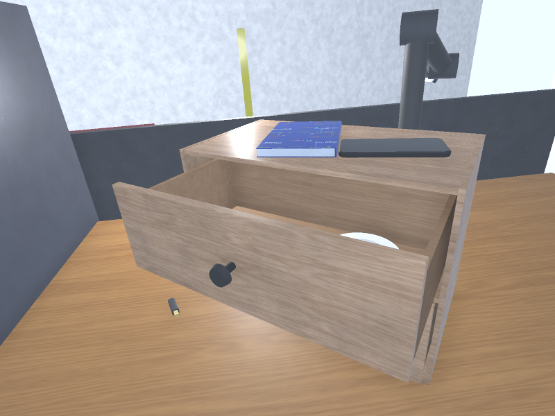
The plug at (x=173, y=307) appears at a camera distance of 67.2 cm.
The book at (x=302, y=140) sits 53.4 cm from the camera.
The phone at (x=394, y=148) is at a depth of 48.7 cm.
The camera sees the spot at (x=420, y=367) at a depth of 48.1 cm.
